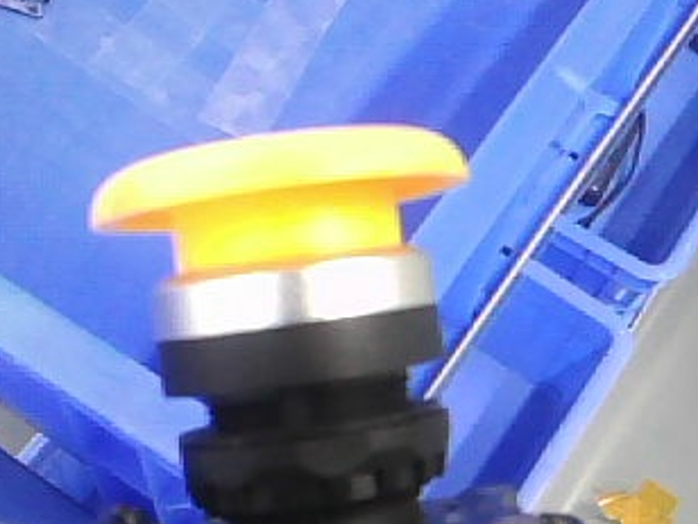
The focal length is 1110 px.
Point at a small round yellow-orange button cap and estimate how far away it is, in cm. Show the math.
Location: (284, 196)
Opposite edges: (94, 225), (466, 172)
Apparent size = √((466 − 94)² + (225 − 172)²) = 376 px
Real size ≈ 3.9 cm
Depth = focal length × real size ÷ apparent size = 1110 × 3.9 ÷ 376 = 11.5 cm
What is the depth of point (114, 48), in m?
0.487
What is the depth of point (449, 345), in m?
0.357
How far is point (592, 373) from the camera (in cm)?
85.4
